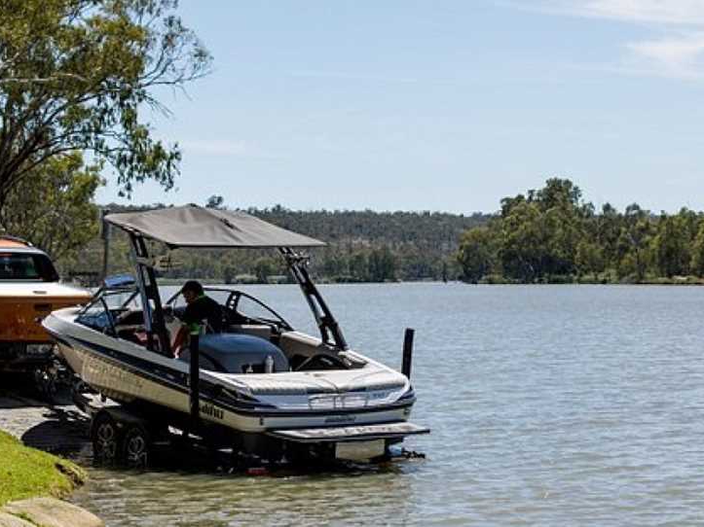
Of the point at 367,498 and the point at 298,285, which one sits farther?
the point at 298,285

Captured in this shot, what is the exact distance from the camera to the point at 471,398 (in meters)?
28.4

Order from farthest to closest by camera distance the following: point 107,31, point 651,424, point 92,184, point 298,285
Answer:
1. point 92,184
2. point 107,31
3. point 651,424
4. point 298,285

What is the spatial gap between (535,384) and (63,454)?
18591mm

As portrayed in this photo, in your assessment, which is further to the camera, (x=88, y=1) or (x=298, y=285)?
(x=88, y=1)

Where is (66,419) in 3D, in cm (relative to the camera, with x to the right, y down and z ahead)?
(-372, 204, 1779)

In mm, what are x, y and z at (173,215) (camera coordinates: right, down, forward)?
(-2168, -586, 16605)

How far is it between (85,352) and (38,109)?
940 inches

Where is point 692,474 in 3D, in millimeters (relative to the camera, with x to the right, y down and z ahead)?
(4544, 2811, 18263)

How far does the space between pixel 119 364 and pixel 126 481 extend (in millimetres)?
1723

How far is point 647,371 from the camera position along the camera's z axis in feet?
124

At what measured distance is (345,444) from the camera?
1462cm

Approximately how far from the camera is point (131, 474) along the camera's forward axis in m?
15.2

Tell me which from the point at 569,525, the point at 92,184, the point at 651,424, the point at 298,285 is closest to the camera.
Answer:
the point at 569,525

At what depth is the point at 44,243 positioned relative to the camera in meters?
65.1

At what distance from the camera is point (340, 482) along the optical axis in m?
15.4

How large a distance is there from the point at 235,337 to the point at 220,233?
1312mm

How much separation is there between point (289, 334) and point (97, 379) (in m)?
2.55

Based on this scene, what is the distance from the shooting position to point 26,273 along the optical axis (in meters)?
20.5

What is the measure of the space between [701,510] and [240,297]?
6.43 meters

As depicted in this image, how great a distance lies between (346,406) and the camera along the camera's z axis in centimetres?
1480

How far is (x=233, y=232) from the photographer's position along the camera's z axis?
16268 millimetres

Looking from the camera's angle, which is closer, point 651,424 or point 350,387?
point 350,387
